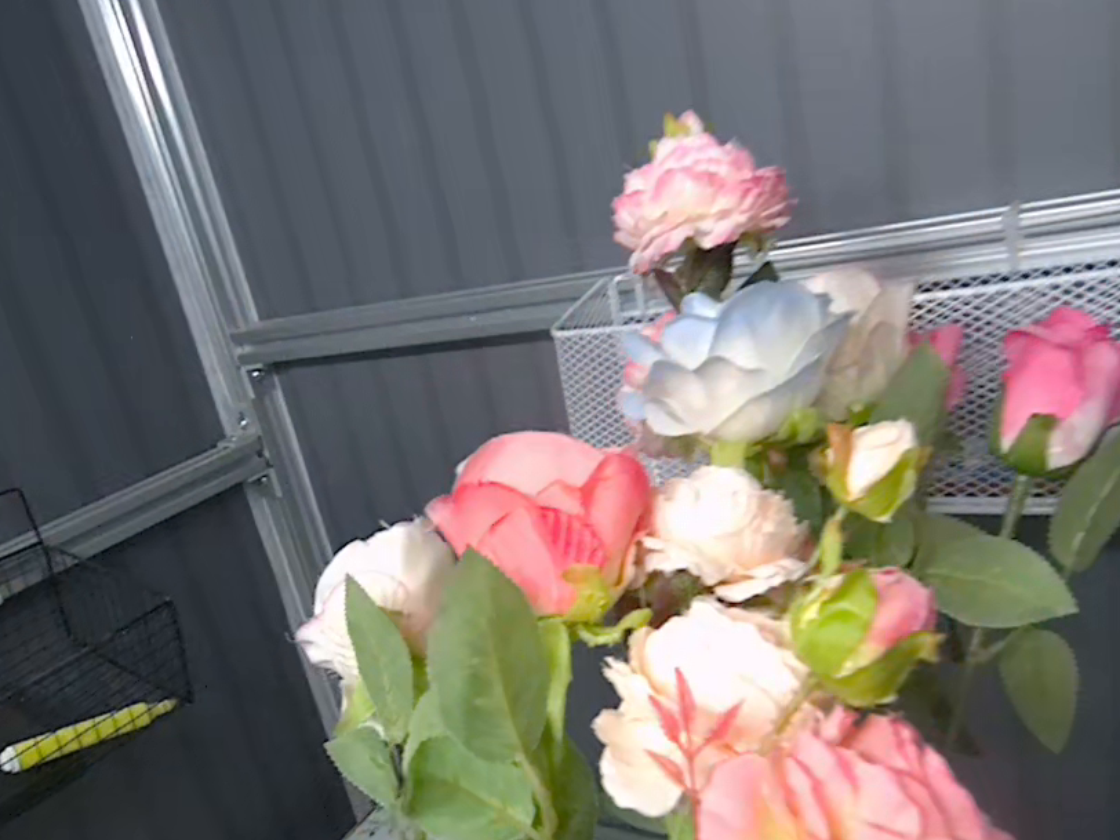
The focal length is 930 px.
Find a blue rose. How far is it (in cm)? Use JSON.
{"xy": [726, 371], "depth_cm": 31.8}
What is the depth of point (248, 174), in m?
0.814
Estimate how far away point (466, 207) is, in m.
0.708
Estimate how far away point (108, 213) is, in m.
0.796
